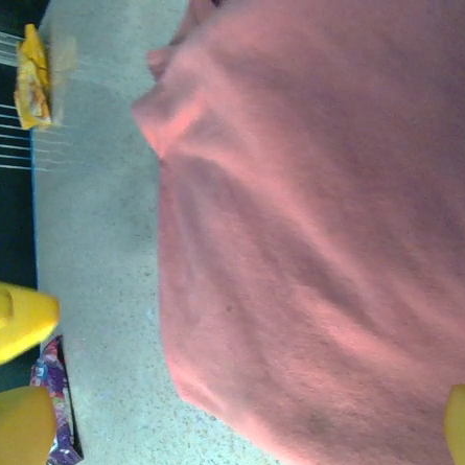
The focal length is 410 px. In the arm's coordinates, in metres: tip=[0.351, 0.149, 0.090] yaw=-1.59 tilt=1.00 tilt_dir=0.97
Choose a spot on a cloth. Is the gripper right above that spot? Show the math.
Cloth: at (367, 157)
Going straight down, the gripper lands at: (412, 360)
Gap right in the image: about -0.016 m
Gap up in the image: about 0.072 m
Image right, in the arm's axes = (cos(yaw), sin(yaw)) = (cos(-1.59), sin(-1.59)) = (-0.019, -1.000)
Image up, in the arm's axes = (-sin(yaw), cos(yaw)) = (1.000, -0.019)
Move = gap right * image right + gap up * image up = -0.016 * (-0.019, -1.000) + 0.072 * (1.000, -0.019) = (0.072, 0.015) m
Goal = tip + move = (0.351, 0.149) + (0.072, 0.015) = (0.423, 0.164) m
Length of the move = sqrt(0.072^2 + 0.015^2) = 0.074 m
Lined up (within 0.02 m)? 0.074 >= 0.02, so no
